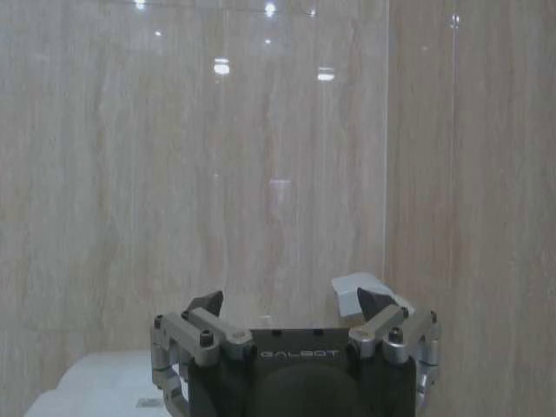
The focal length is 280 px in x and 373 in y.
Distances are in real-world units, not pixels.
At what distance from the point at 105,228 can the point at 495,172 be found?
0.77 meters

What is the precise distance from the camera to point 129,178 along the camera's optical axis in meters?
0.67

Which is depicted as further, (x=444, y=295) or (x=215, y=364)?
(x=444, y=295)

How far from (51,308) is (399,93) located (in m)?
0.91

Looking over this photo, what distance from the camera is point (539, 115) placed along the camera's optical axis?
0.32 meters

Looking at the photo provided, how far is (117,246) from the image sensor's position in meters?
0.67

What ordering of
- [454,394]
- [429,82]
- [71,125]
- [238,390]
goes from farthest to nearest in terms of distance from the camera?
[71,125] > [429,82] > [454,394] > [238,390]

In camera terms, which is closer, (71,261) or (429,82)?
(429,82)

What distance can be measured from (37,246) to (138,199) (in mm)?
250

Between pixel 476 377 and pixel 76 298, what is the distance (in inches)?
32.24

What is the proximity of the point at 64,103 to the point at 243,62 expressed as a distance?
1.411ft

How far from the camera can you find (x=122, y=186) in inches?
26.49

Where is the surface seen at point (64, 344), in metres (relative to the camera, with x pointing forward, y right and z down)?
(0.666, -0.519, 0.243)

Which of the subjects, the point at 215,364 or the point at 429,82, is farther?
the point at 429,82

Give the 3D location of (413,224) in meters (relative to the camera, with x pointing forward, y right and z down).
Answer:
(0.584, 0.273, 0.023)

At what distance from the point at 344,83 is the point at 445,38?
0.817 feet

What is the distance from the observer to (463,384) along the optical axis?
1.406 ft

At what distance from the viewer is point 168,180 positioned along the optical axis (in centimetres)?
68.0

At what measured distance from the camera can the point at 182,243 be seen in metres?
0.68

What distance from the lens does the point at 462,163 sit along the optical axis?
17.41 inches

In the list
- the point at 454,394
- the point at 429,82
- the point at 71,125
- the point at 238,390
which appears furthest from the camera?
the point at 71,125

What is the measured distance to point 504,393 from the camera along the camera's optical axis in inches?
14.06

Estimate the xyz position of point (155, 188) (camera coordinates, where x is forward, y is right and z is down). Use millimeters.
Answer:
(678, -305, -38)
